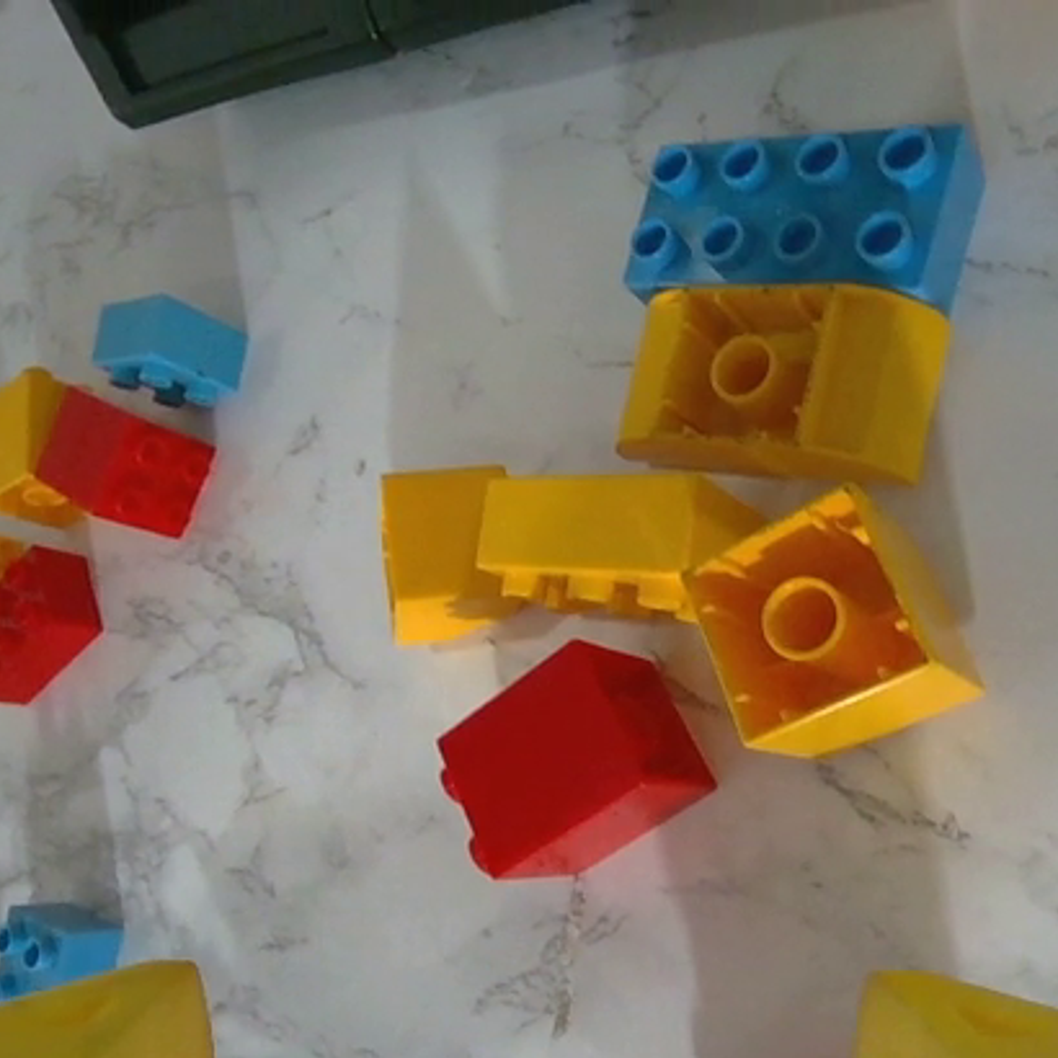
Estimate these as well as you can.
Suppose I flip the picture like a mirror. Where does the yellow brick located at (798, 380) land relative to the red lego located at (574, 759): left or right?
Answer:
Left
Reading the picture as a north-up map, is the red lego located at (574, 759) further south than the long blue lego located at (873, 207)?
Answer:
Yes
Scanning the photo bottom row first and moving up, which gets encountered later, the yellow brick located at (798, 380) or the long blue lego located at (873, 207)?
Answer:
The long blue lego
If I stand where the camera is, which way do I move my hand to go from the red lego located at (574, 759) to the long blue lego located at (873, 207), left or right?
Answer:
Right
